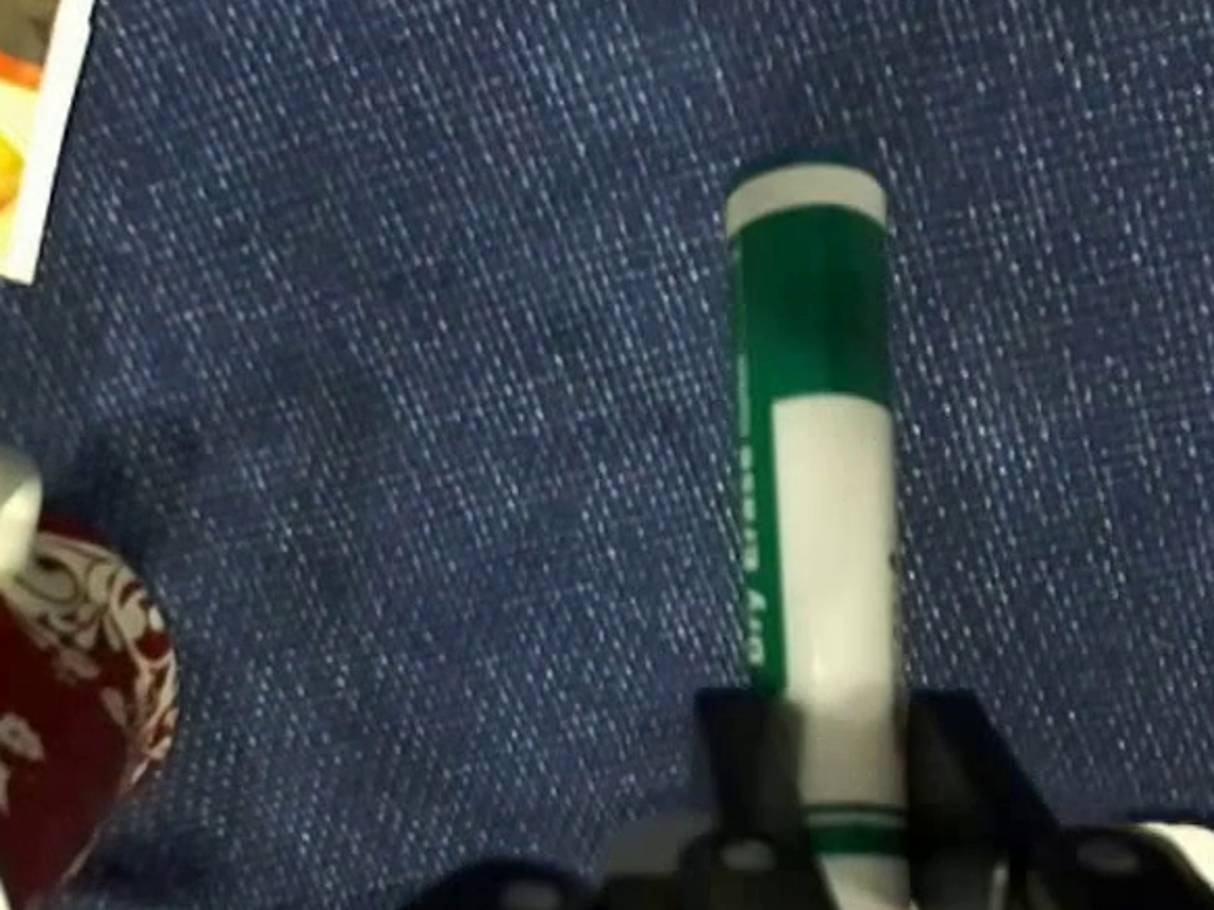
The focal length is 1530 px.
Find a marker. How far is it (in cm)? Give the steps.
Pixel: (806, 207)
Edge pixels: (744, 573), (893, 568)
Span in the image = √((893 - 744)² + (573 - 568)²) = 149 px
Physical span ≈ 1.7 cm
Depth = focal length · physical span / span in the image = 1530 · 1.7 / 149 = 17.5 cm
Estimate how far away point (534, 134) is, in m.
0.282
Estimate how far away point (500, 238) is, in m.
0.291
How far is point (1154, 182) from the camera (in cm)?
27.9
